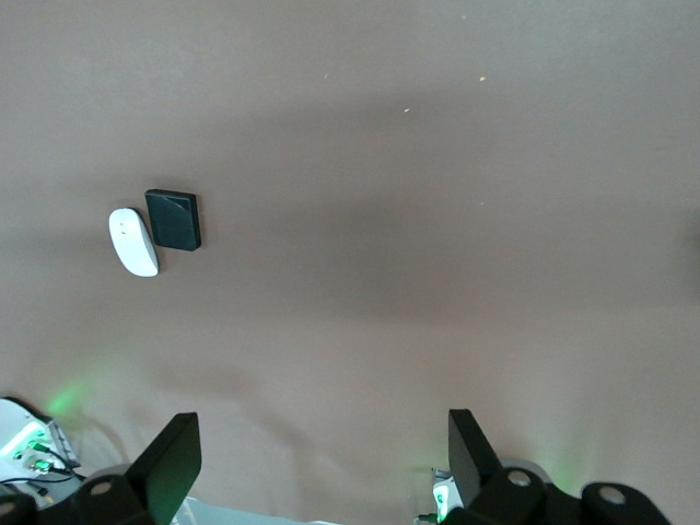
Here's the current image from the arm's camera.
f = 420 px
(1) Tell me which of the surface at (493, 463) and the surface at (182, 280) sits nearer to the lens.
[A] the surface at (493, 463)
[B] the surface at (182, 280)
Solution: [A] the surface at (493, 463)
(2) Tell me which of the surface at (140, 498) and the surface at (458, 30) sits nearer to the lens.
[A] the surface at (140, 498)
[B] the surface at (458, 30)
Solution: [A] the surface at (140, 498)
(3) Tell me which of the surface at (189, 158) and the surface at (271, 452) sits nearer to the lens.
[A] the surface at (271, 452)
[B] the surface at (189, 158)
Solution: [B] the surface at (189, 158)
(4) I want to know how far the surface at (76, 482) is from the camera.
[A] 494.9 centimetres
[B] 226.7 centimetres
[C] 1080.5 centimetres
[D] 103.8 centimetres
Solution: [D] 103.8 centimetres
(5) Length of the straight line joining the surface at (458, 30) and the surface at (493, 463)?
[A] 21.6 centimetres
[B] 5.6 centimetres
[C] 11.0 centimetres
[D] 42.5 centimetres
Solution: [D] 42.5 centimetres
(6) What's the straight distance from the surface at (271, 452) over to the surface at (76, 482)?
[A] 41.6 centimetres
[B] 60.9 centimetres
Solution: [B] 60.9 centimetres
